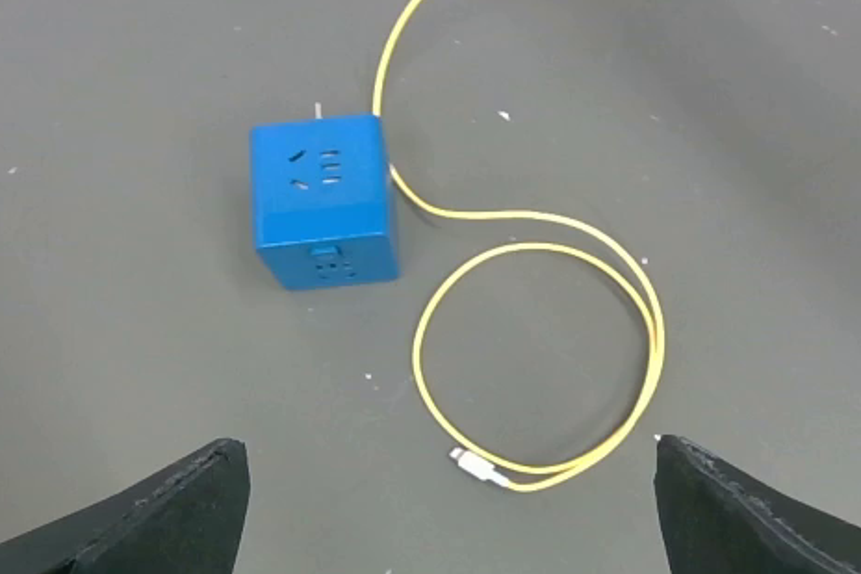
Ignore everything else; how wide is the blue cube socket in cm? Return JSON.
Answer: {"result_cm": 5.9}
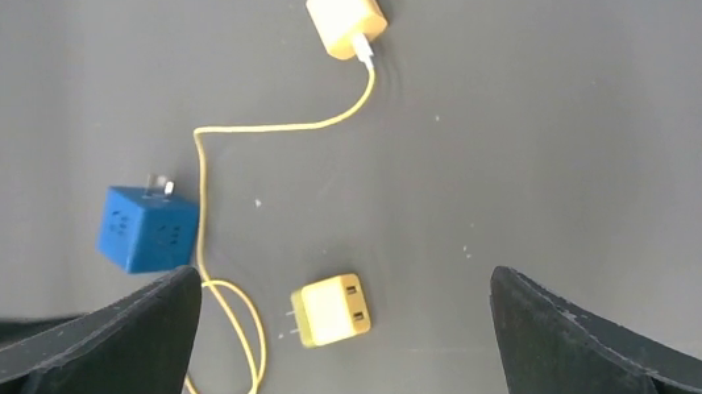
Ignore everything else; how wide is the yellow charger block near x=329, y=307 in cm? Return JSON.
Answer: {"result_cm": 5.0}
